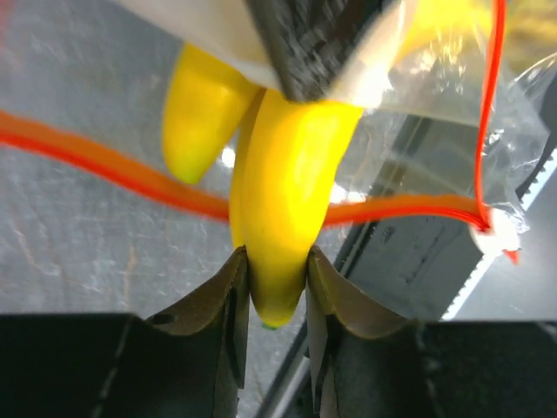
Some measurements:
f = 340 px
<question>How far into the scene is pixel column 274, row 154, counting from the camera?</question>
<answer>111 mm</answer>
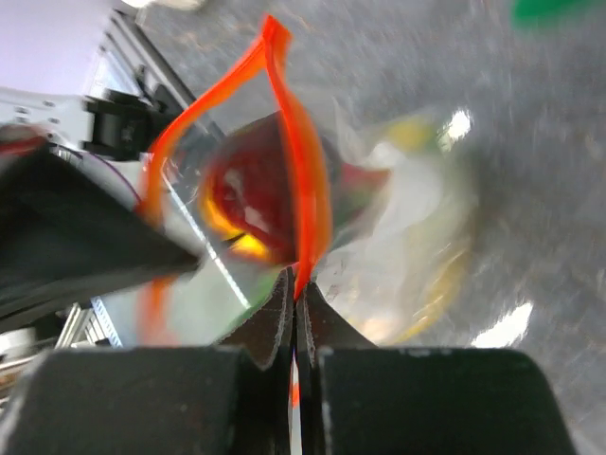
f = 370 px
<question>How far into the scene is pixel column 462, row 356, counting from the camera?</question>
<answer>34 mm</answer>
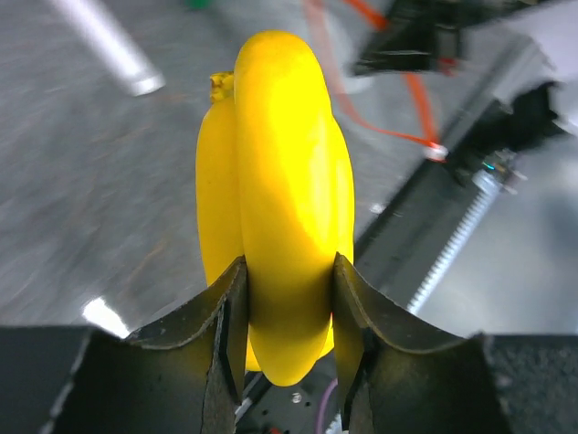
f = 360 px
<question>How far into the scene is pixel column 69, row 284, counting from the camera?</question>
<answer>373 mm</answer>
